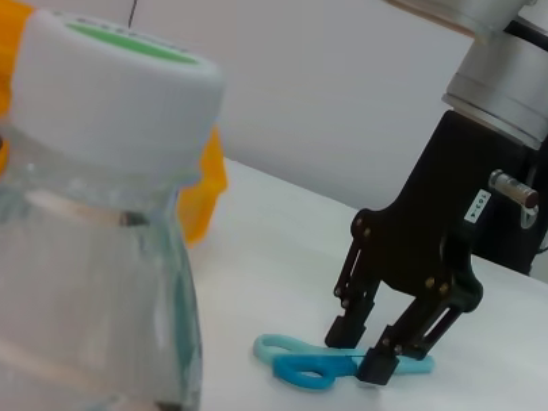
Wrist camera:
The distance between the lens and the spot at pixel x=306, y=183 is 0.836 m.
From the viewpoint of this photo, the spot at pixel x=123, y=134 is 0.125 m away.
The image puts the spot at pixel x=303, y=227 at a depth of 0.679 m.
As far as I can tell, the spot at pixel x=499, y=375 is 0.513 m from the camera.
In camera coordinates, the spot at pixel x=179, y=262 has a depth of 0.147 m.
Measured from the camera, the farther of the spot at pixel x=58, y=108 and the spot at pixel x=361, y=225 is the spot at pixel x=361, y=225.
